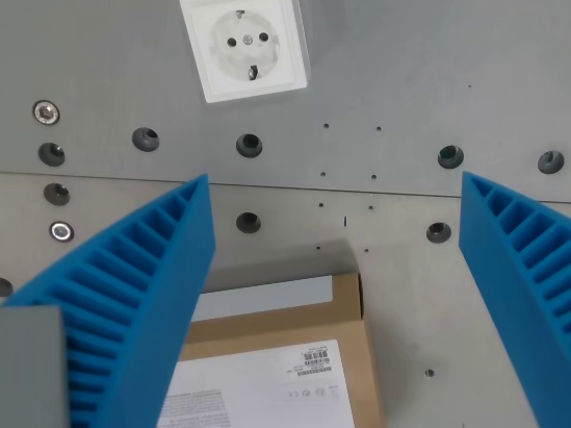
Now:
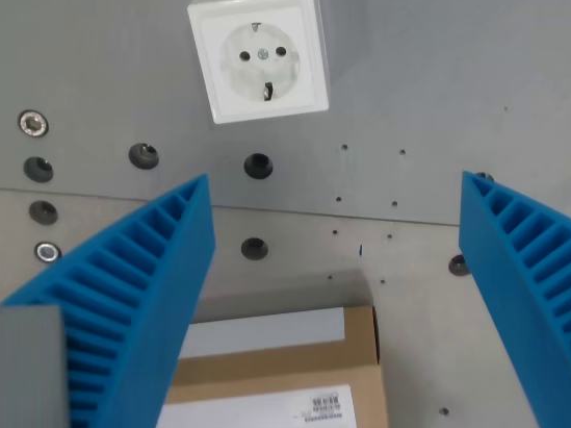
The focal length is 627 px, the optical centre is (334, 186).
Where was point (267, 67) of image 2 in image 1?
[252, 51]
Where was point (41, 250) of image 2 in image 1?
[55, 229]
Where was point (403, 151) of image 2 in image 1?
[378, 128]
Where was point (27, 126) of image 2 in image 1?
[41, 115]
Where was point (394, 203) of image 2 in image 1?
[374, 176]
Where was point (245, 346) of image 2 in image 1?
[243, 311]
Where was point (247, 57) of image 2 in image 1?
[233, 43]
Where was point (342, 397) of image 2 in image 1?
[331, 351]
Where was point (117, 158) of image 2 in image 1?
[121, 142]
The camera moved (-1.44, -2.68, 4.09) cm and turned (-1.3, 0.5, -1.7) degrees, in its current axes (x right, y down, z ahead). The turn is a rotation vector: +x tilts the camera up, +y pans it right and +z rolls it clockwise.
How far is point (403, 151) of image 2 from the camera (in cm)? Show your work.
In image 1: (378, 128)
Lens distortion: small
Corrected for the turn = (378, 128) rotated by (1.3, -0.5, 1.7) degrees = (375, 115)
Shift in y = 115 - 151 = -36 px
Pixels from centre = 115 - 186 = -71 px
Depth = (focal length * move down - pixels from centre * move ahead) / shift = (627 * (-2.68) - (-71) * 4.09) / (-36) = (-1680.36 - (-290.39)) / (-36) = -1389.97 / (-36) = 38.6 cm
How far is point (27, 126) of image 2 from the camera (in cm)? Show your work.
In image 1: (41, 115)
Lens distortion: small
Corrected for the turn = (41, 115) rotated by (1.3, -0.5, 1.7) degrees = (36, 91)
Shift in y = 91 - 126 = -35 px
Pixels from centre = 91 - 186 = -95 px
Depth = (focal length * move down - pixels from centre * move ahead) / shift = (627 * (-2.68) - (-95) * 4.09) / (-35) = (-1680.36 - (-388.55)) / (-35) = -1291.81 / (-35) = 36.9 cm
